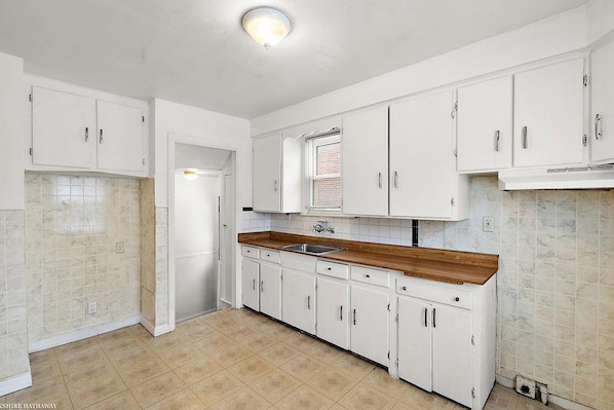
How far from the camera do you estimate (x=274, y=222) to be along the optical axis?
4273mm

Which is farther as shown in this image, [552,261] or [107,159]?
[107,159]

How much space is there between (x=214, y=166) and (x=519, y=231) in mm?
3763

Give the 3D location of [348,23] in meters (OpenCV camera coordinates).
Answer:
(0.27, -1.16, 1.80)

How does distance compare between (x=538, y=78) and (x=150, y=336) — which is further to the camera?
(x=150, y=336)

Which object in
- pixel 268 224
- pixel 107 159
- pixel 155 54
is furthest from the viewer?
pixel 268 224

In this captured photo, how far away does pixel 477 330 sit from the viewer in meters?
1.92

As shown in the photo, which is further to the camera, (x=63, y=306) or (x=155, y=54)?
(x=63, y=306)

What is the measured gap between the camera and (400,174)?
2506 millimetres

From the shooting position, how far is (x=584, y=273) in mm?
1931

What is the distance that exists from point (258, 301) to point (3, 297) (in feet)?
7.38

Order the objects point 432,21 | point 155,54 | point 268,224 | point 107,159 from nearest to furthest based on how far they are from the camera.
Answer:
point 432,21
point 155,54
point 107,159
point 268,224

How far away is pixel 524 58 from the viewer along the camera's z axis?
1836 mm

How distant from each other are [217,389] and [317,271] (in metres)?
1.28

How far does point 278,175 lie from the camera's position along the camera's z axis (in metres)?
3.67

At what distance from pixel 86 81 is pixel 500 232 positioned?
3921 millimetres

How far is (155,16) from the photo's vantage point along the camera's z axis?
1.78 metres

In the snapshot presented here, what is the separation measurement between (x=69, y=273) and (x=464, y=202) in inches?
154

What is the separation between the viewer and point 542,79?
1.80m

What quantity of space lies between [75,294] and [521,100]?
439cm

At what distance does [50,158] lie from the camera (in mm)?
2674

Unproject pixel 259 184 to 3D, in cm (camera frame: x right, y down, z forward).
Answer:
(-64, -28, 393)

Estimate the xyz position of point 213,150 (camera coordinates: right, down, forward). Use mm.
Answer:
(-1298, -757, 4018)
